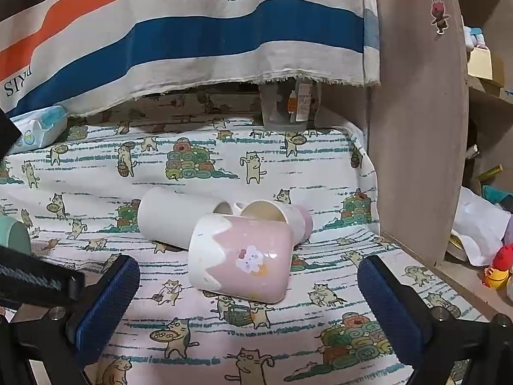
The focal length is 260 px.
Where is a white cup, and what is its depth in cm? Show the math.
Pixel: (169, 215)
Edge pixels: (178, 247), (188, 194)
Apparent size = sqrt((188 - 178)^2 + (247 - 194)^2) = 54 px
Real size ≈ 7.2 cm
Depth = focal length * real size / apparent size = 260 * 7.2 / 54 = 34.7 cm
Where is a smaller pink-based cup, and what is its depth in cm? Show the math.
Pixel: (236, 255)
Edge pixels: (189, 250), (290, 264)
Apparent size = sqrt((290 - 189)^2 + (264 - 250)^2) = 102 px
Real size ≈ 9.2 cm
Depth = focal length * real size / apparent size = 260 * 9.2 / 102 = 23.5 cm
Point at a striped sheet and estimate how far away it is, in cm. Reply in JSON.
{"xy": [84, 1], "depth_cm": 30.9}
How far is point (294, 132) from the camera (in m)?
0.415
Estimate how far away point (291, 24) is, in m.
0.305
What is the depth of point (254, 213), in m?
0.338
